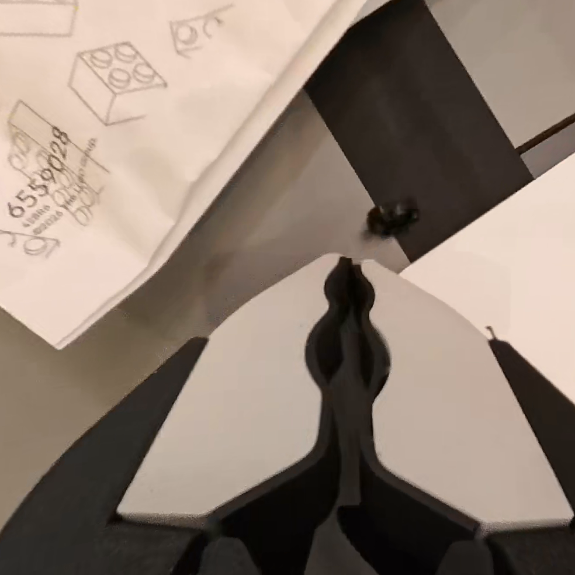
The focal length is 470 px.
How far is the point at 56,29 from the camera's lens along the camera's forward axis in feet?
0.369

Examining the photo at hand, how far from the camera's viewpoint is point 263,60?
109 millimetres

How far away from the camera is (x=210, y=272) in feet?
0.493

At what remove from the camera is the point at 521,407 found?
0.075 m

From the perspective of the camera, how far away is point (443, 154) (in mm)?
145

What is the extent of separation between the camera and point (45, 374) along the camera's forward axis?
153 millimetres

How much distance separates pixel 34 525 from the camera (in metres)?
0.067

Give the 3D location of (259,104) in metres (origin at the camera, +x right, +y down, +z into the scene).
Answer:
(-0.005, -0.042, 0.112)

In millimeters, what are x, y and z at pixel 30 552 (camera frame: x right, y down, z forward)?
(-31, 33, 63)

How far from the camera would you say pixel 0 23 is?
115 millimetres

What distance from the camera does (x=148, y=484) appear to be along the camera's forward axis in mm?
70
